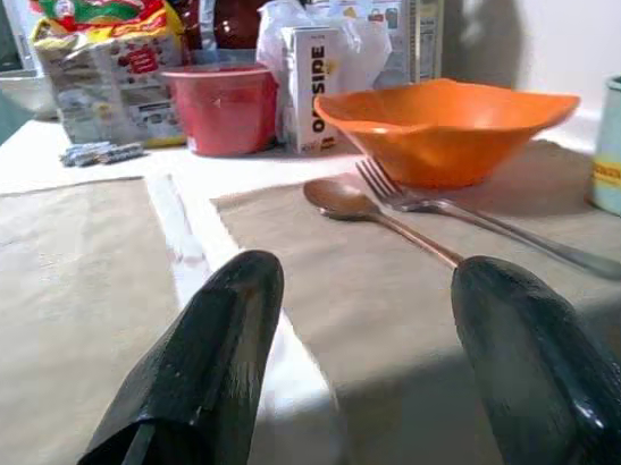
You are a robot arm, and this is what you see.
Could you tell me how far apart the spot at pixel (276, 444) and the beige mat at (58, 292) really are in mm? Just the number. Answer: 140
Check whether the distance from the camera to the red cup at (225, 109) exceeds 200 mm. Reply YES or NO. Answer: YES.
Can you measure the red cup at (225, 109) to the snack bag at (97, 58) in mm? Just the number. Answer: 148
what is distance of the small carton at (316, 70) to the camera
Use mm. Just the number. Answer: 415
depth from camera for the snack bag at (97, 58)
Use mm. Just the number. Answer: 464
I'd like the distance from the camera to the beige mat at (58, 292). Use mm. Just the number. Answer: 232
